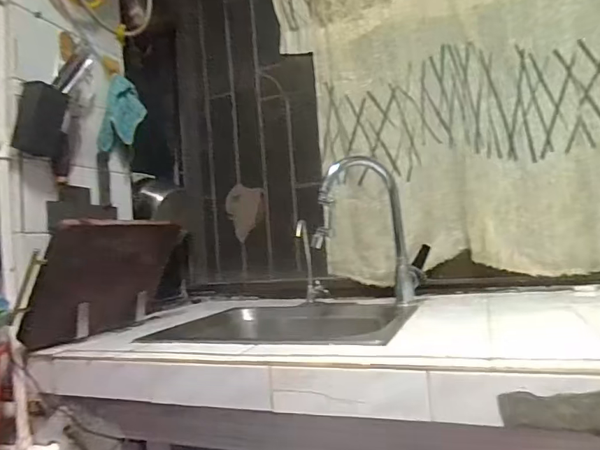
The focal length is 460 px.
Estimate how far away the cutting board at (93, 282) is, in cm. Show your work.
Edges: (18, 340), (180, 227)
Real size ~ 41.4 cm
Size in the image = sqrt((180 - 18)**2 + (340 - 227)**2) = 198 px
Depth = focal length * real size / size in the image = 460 * 41.4 / 198 = 96.2 cm
